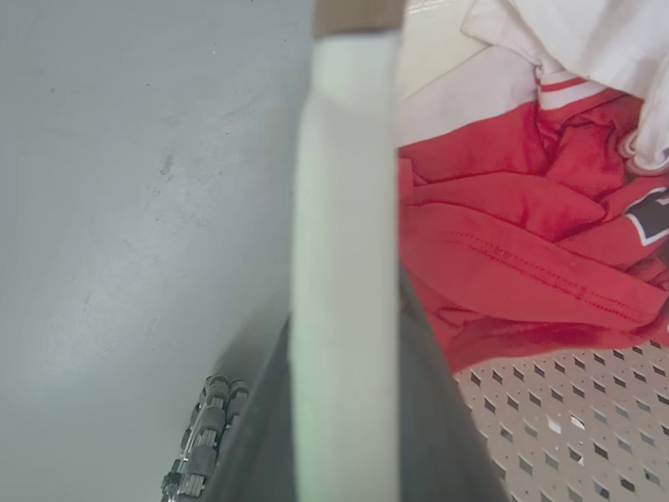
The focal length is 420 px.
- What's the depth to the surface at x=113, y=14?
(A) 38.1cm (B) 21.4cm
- A
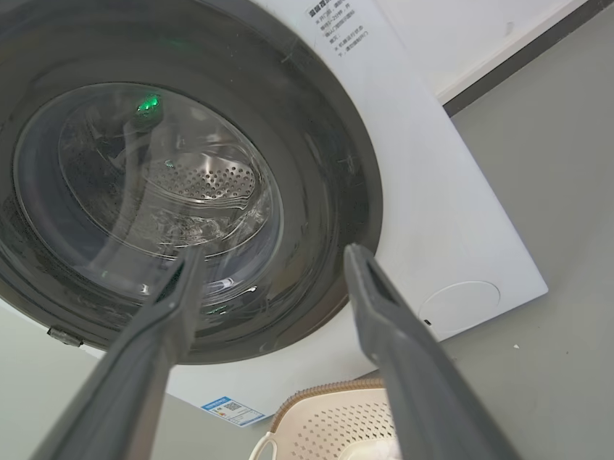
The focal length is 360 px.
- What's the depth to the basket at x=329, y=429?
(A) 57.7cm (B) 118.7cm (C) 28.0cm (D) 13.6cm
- A
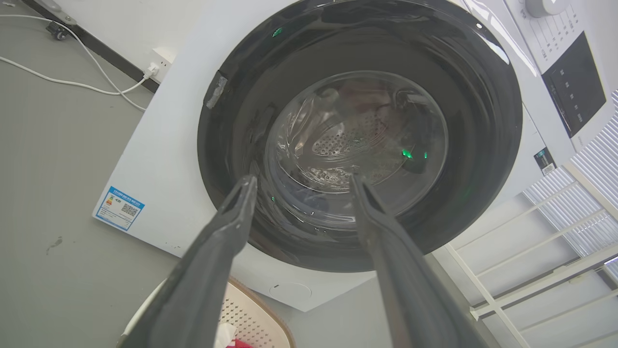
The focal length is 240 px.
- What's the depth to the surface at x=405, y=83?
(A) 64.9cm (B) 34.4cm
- B
